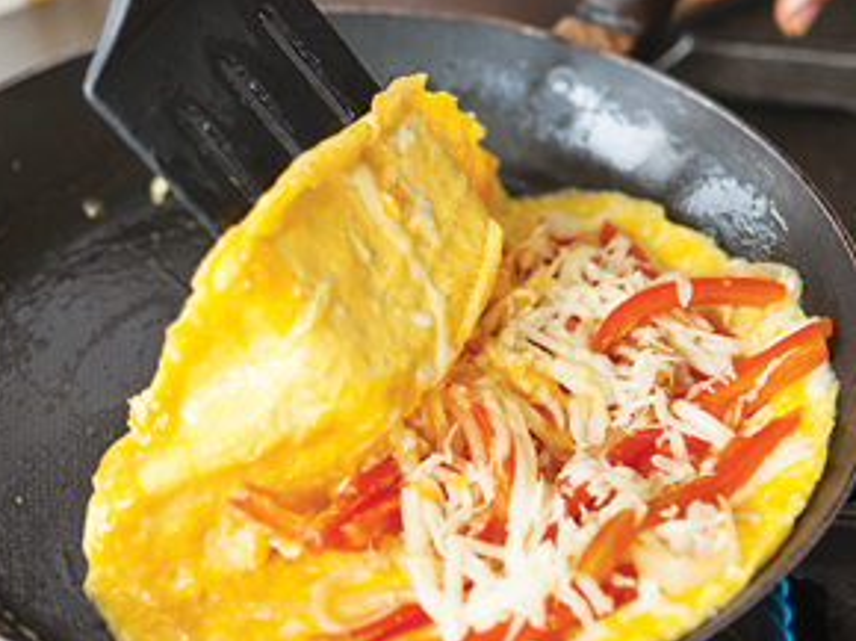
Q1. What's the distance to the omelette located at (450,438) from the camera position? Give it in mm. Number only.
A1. 568

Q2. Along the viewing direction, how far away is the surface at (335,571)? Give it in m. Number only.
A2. 0.548

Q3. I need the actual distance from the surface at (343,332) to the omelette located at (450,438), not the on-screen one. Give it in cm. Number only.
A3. 4.6

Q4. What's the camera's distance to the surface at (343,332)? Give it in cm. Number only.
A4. 55.0

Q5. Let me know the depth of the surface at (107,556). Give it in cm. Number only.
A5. 54.7

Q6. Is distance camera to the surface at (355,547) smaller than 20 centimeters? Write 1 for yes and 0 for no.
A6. 0

